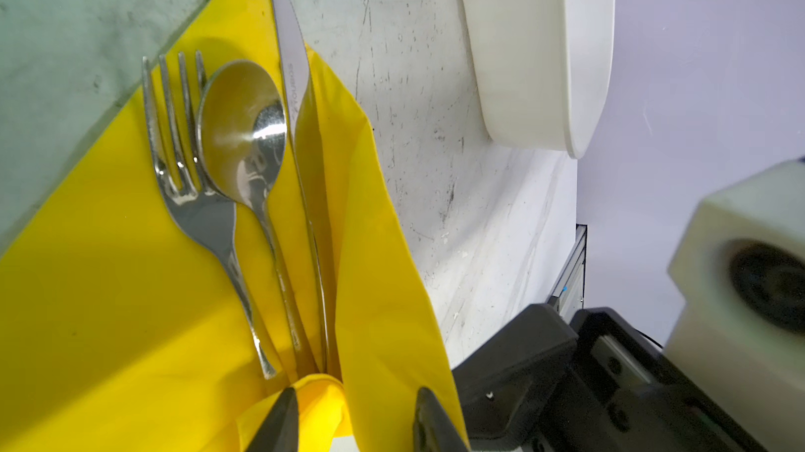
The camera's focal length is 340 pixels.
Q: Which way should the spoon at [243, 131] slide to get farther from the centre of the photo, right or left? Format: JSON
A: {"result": "left"}
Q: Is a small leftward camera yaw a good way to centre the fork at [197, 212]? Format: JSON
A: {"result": "yes"}
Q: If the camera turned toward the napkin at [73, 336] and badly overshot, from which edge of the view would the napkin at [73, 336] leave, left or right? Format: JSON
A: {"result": "right"}
